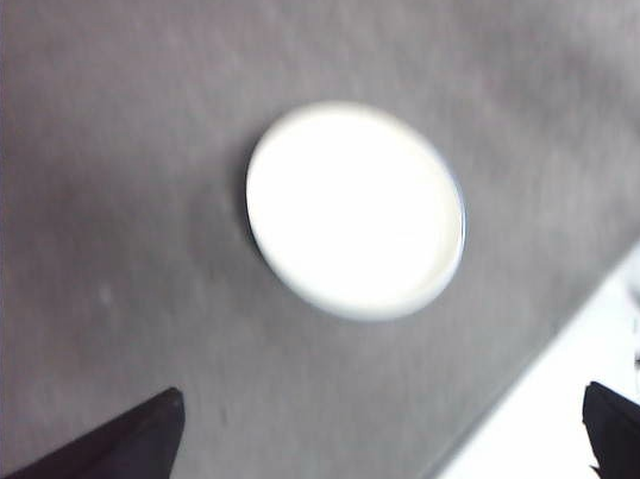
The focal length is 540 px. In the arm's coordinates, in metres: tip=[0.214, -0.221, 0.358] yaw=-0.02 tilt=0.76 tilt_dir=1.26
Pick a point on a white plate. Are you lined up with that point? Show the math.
White plate: at (357, 207)
Where the gripper would land if lowered straight down: (278, 456)
Error right in the image ≈ 0.058 m
Error up in the image ≈ 0.221 m
Image right, in the arm's axes = (cos(yaw), sin(yaw)) = (cos(-0.02), sin(-0.02)) = (1.000, -0.020)
Image up, in the arm's axes = (-sin(yaw), cos(yaw)) = (0.020, 1.000)
Move = error right × image right + error up × image up = 0.058 × (1.000, -0.020) + 0.221 × (0.020, 1.000) = (0.062, 0.220) m
Target = tip + move = (0.214, -0.221) + (0.062, 0.220) = (0.276, -0.001) m
Length of the move = √(0.062² + 0.220²) = 0.229 m
Lined up (within 0.02 m)? 0.229 ≥ 0.02, so no
